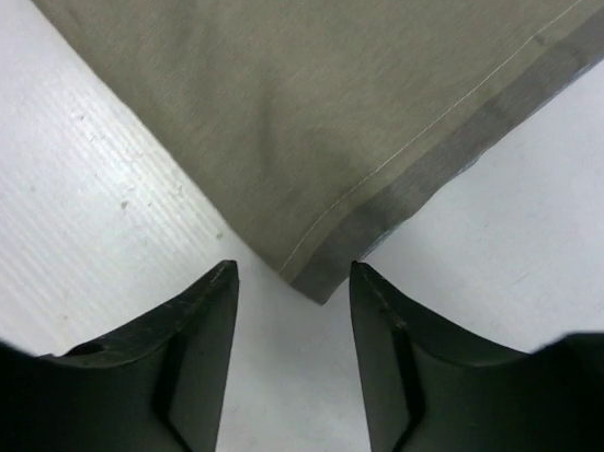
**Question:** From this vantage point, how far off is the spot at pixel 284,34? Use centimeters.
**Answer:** The spot at pixel 284,34 sits about 15.2 cm away.

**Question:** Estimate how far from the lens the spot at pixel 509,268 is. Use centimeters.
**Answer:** It's about 17.9 cm away.

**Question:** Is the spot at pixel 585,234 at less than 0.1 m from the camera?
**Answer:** no

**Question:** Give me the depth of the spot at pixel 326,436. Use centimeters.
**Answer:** 19.3 cm or so.

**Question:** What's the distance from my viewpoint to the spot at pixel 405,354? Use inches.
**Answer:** Roughly 3.0 in.

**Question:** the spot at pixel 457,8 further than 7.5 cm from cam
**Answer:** yes

